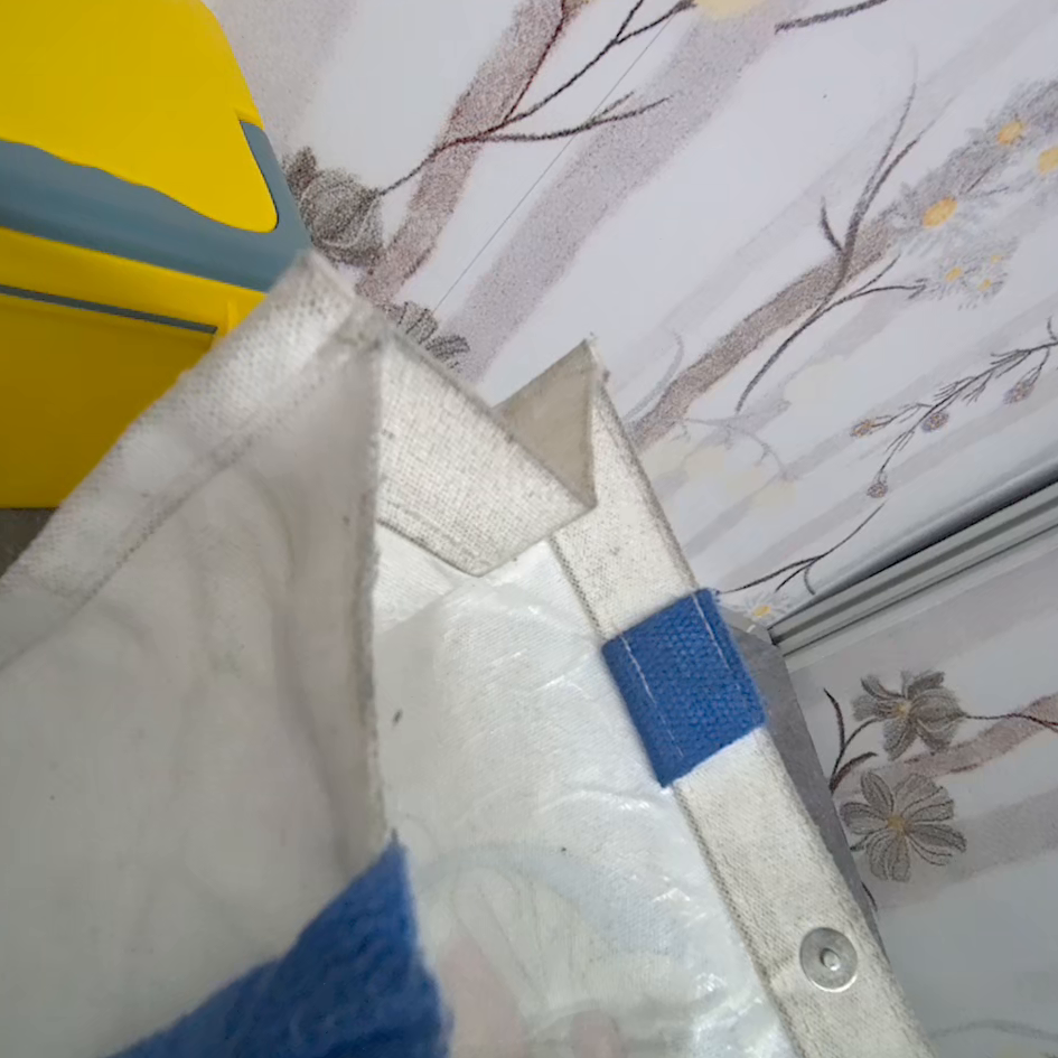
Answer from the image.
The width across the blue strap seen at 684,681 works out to 3 centimetres.
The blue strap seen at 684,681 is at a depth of 21 centimetres.
